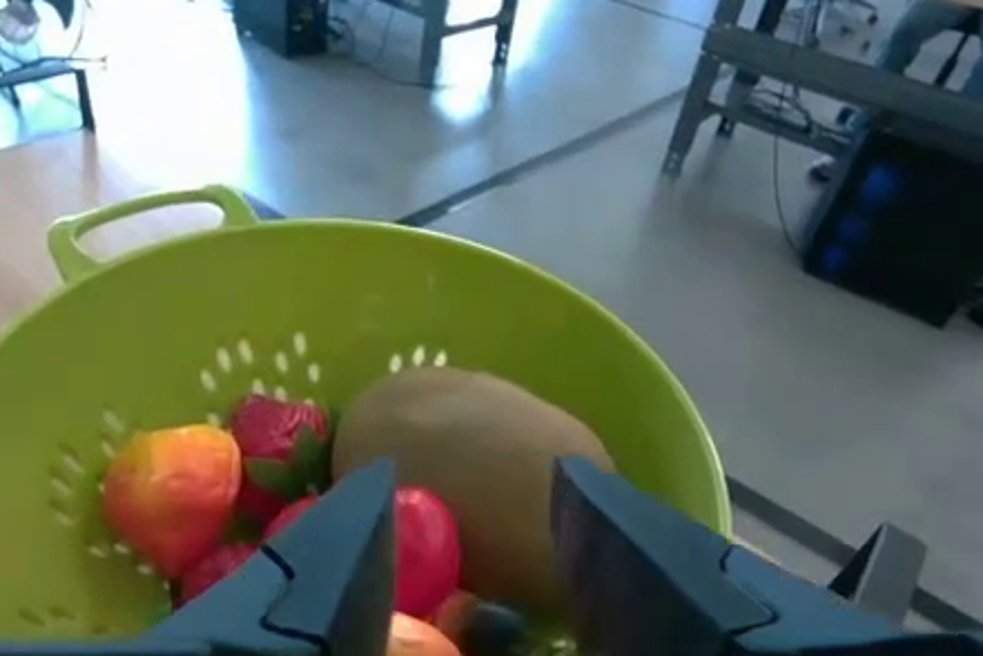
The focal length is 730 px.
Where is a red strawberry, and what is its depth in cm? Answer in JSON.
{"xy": [273, 420], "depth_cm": 18.2}
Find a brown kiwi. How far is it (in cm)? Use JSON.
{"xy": [475, 438], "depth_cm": 15.2}
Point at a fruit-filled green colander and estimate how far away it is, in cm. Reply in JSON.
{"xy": [286, 309], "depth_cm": 20.2}
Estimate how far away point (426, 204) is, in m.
2.440
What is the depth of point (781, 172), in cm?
294.6
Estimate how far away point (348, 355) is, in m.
0.211
